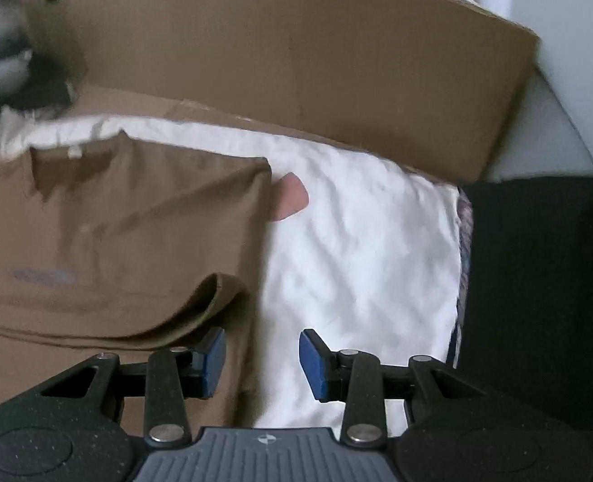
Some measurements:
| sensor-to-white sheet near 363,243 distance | 29.2 cm |
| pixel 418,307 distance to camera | 25.9 cm |
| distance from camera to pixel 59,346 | 22.8 cm |
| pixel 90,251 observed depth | 28.4 cm |
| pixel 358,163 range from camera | 34.2 cm |
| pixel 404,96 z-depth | 29.8 cm |
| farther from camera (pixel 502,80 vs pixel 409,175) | Pixel 409,175 |
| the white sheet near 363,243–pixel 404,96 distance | 15.3 cm |
